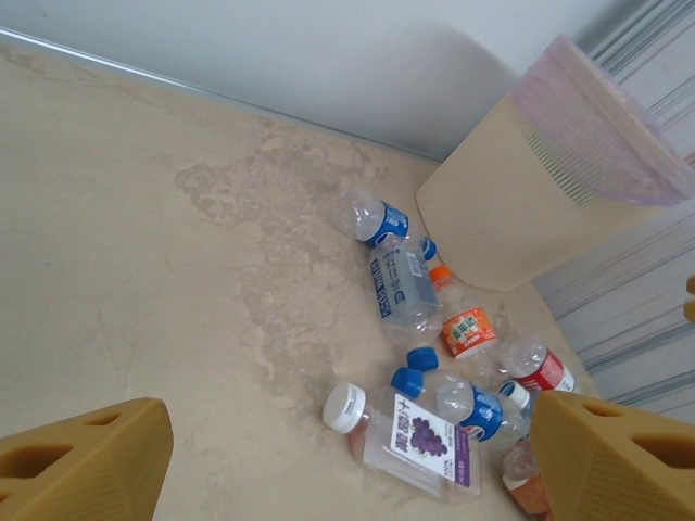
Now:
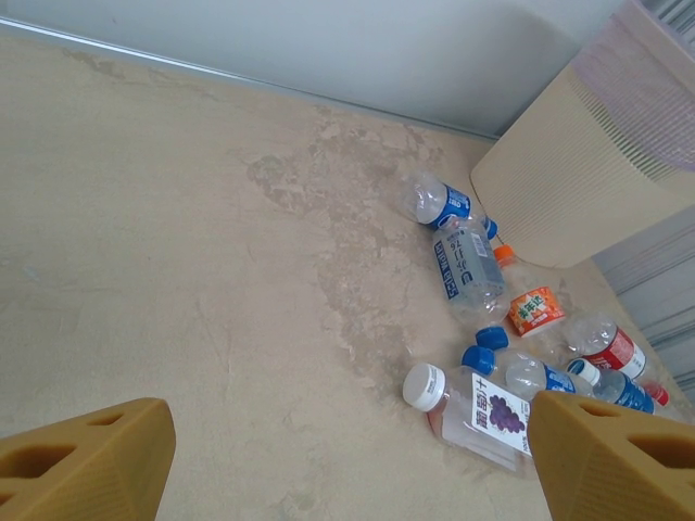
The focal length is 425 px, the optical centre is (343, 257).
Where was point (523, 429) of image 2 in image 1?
[446, 451]
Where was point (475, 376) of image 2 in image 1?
[398, 397]
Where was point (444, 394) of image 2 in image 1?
[363, 416]
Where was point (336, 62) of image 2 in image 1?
[284, 76]
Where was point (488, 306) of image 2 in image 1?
[419, 326]
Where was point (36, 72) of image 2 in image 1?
out of view
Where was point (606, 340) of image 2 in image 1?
[537, 363]
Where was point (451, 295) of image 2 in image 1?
[384, 314]
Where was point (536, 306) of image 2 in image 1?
[469, 327]
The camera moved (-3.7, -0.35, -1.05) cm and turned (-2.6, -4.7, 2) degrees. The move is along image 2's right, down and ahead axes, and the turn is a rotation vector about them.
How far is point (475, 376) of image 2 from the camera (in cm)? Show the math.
Same point in image 1: (398, 397)
Lens distortion: small
Without the rotation = (398, 397) rotated by (2.6, 4.7, -2) degrees = (437, 375)
Shift in x = 437 - 475 = -38 px
Pixels from centre = 437 - 343 = 94 px
Depth = (focal length * move right - pixels from centre * move ahead) / shift = (425 * (-3.7) - 94 * (-1.05)) / (-38) = (-1572.5 - (-98.7)) / (-38) = -1473.8 / (-38) = 38.8 cm
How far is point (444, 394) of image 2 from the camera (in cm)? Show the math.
Same point in image 1: (363, 416)
Lens distortion: small
Without the rotation = (363, 416) rotated by (2.6, 4.7, -2) degrees = (403, 394)
Shift in x = 403 - 444 = -41 px
Pixels from centre = 403 - 343 = 60 px
Depth = (focal length * move right - pixels from centre * move ahead) / shift = (425 * (-3.7) - 60 * (-1.05)) / (-41) = (-1572.5 - (-63)) / (-41) = -1509.5 / (-41) = 36.8 cm
